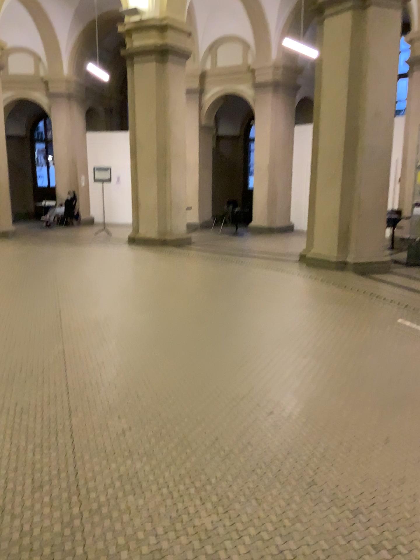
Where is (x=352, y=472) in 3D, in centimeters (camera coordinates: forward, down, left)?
(226, 96, -69)

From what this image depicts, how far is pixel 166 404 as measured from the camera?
2.93 m

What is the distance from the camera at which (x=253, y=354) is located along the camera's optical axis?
3.80 m

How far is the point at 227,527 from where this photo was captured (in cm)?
189

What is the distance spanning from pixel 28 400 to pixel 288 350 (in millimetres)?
2052

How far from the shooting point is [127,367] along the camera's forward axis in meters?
3.50

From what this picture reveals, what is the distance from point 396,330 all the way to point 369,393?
1.53 m

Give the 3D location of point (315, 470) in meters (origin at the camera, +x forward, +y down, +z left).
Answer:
(2.27, 0.96, -0.52)

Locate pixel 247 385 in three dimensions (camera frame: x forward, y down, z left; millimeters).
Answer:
(3234, 772, -264)

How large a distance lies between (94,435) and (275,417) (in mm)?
1054

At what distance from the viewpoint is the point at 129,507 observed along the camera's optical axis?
200 cm

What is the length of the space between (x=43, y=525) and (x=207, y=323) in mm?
2808

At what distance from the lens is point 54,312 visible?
484cm

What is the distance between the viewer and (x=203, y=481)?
85.4 inches

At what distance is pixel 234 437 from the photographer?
2.56m

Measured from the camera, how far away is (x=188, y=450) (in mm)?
2420

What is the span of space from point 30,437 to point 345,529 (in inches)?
65.9
